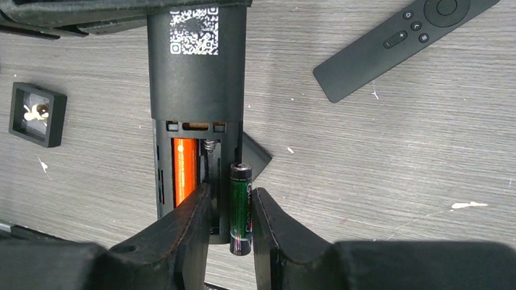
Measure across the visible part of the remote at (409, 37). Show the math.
Actual span ≈ 3.7 cm
Edge pixels: (396, 15), (418, 51)
Apparent span = √((418 - 396)² + (51 - 15)²) = 42 px
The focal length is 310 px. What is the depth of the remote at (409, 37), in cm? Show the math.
Distance from the camera = focal length × actual span / apparent span = 310 × 3.7 / 42 = 27.3 cm
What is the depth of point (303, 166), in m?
0.321
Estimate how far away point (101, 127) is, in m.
0.390
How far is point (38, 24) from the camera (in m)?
0.110
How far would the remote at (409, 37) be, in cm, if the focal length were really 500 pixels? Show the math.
Distance from the camera = focal length × actual span / apparent span = 500 × 3.7 / 42 = 44.0 cm
